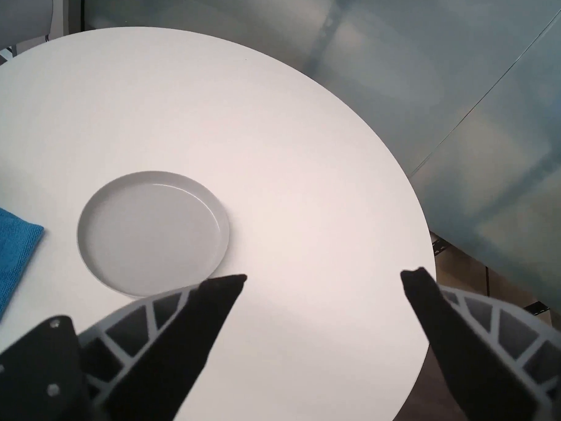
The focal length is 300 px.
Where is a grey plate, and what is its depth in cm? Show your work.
Position in the image: (153, 229)
Endpoints: (79, 249), (225, 213)
Apparent span = √((225 − 79)² + (249 − 213)²) = 150 px
True span ≈ 18.8 cm
Depth = focal length × true span / apparent span = 300 × 18.8 / 150 = 37.6 cm
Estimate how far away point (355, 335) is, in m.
0.414
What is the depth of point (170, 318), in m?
0.079
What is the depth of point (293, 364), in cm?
35.7
